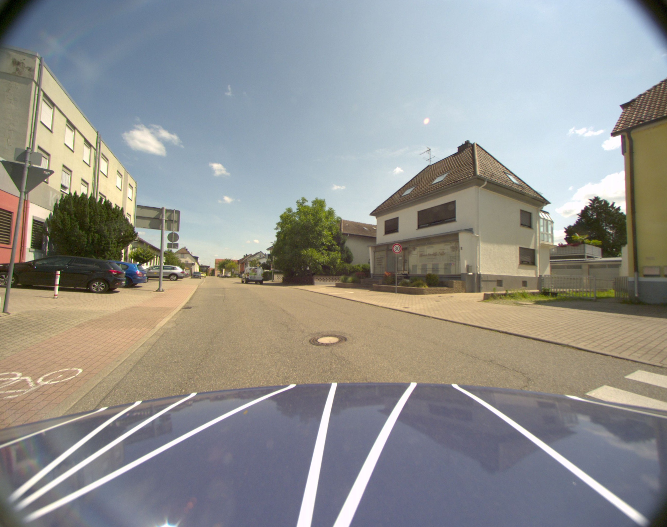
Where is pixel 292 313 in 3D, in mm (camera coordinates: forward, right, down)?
(8303, -1489, 1692)

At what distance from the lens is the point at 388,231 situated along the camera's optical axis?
22711mm

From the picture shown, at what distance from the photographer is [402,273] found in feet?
64.1

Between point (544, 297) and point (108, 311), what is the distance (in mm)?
18638

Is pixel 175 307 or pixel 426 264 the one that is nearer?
pixel 175 307

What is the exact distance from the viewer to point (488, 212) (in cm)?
1581

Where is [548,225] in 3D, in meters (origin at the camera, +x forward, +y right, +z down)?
(20.12, 18.34, -3.45)

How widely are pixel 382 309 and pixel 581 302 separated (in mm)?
10091

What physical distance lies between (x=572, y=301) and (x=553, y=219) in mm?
14219

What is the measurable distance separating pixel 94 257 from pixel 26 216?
3.17 metres

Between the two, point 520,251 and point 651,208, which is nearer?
point 651,208

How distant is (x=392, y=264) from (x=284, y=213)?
49.7 ft

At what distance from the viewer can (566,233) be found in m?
61.8

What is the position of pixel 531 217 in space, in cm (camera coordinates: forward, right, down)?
(1888, 1586, -391)

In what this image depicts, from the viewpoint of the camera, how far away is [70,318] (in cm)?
621

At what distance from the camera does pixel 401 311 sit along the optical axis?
874cm

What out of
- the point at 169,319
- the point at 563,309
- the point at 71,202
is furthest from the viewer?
the point at 71,202

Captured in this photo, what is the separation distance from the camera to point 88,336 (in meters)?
5.18

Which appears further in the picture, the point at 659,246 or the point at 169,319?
the point at 659,246

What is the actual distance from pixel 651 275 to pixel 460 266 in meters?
7.50

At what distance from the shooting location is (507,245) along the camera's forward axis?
16.8 m

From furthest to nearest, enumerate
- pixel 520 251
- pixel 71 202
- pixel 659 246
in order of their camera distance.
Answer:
pixel 520 251 > pixel 71 202 > pixel 659 246

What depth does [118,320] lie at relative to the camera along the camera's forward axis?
21.9 ft
